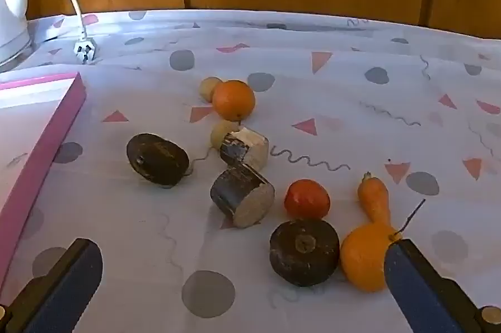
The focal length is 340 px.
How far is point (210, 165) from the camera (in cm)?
27.4
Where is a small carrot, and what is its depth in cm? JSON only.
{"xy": [372, 191], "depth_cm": 22.7}
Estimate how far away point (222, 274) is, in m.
0.193
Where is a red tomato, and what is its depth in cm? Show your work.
Position in the image: (307, 198)
Opposite edges: (284, 198), (329, 198)
Span in pixels = 329 - 284 = 45 px
Real span ≈ 3.0 cm
Depth = focal length × real span / span in pixels = 340 × 3.0 / 45 = 22.7 cm
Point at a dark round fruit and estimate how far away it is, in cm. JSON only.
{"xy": [304, 249], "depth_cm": 18.4}
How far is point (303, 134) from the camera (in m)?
0.308
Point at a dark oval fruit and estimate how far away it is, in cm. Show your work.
Position in the image: (154, 158)
Opposite edges: (127, 144), (185, 173)
Span in pixels = √((185 - 127)² + (173 - 144)²) = 65 px
Real span ≈ 4.8 cm
Depth = focal length × real span / span in pixels = 340 × 4.8 / 65 = 25.1 cm
